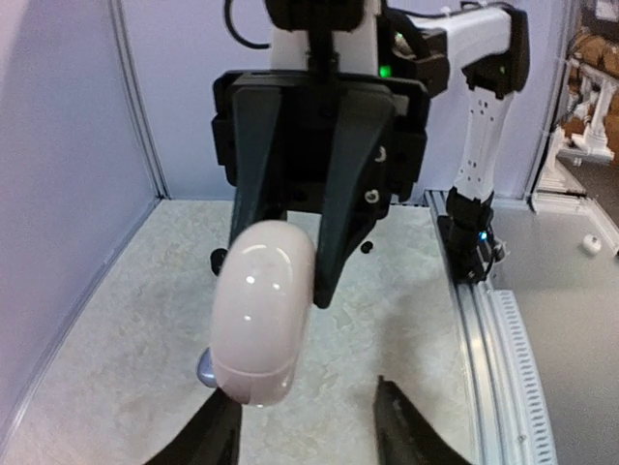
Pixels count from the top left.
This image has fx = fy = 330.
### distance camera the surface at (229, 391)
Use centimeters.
Around 6.8cm.

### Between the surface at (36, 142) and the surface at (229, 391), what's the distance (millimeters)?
Around 652mm.

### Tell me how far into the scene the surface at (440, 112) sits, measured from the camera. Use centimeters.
Around 68.7cm.

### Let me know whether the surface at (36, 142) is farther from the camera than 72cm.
Nope.

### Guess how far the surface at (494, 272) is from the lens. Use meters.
Around 0.572m.

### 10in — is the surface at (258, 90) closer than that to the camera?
Yep.

